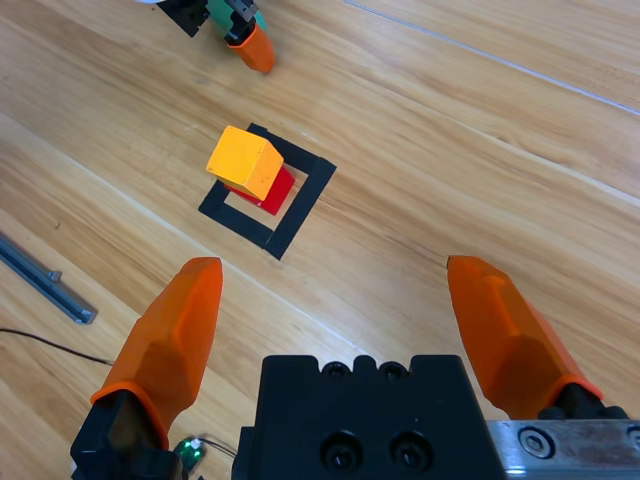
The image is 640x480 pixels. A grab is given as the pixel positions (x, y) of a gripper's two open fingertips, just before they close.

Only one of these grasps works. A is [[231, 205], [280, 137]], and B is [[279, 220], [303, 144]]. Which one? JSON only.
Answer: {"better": "A", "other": "misses"}

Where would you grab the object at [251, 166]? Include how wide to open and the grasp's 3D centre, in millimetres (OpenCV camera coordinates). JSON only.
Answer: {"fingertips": [[235, 220], [268, 120]], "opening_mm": 89, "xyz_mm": [-57, -66, 327]}

